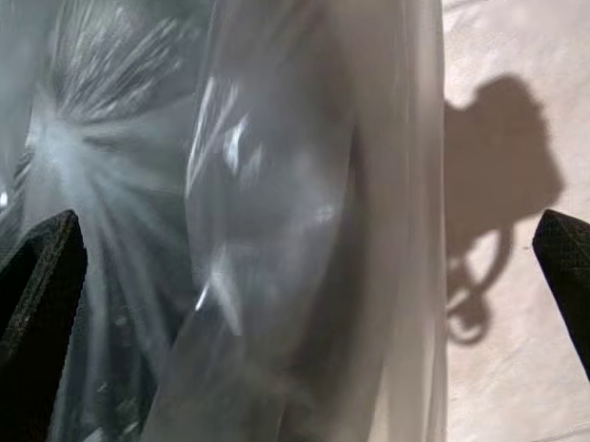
| depth at point <476, 358> | 16.2 in. |
| point <577, 24> depth value | 13.9 in. |
| distance from camera to point <478, 133> | 14.7 in. |
